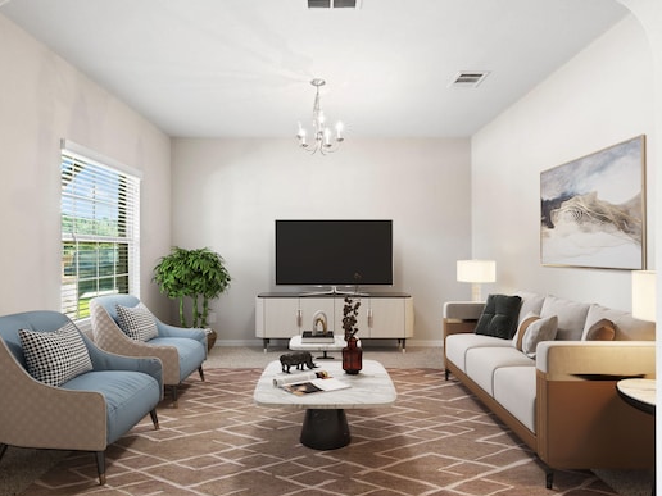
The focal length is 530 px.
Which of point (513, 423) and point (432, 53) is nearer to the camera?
point (513, 423)

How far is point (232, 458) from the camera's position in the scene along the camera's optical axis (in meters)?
3.12

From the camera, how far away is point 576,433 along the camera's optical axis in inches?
106

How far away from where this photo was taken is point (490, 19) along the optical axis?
340 centimetres

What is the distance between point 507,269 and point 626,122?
7.83 ft

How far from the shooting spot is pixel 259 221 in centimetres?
687

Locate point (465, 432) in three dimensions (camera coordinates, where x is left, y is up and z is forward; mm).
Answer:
(-911, -1257, 3578)

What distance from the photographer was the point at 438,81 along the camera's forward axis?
4.63 metres

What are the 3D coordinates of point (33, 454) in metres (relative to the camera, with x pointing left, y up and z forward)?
(1.81, -1.26, 3.17)

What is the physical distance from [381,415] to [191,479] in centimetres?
158

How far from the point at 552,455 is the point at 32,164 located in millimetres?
3740

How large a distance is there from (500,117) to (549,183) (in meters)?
1.57

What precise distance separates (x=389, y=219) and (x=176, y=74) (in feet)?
11.1

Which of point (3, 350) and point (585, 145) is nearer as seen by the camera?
point (3, 350)

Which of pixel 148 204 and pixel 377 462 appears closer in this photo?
pixel 377 462

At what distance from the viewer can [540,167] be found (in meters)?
4.74

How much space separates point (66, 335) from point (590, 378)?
9.98 feet

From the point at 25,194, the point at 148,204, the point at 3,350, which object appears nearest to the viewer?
the point at 3,350

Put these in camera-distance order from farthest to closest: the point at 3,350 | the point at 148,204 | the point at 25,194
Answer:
the point at 148,204, the point at 25,194, the point at 3,350

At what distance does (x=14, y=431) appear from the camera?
9.20 ft

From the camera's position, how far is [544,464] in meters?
3.01

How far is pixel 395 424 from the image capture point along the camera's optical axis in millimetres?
3712

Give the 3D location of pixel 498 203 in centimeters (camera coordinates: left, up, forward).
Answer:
(-186, 50, 588)
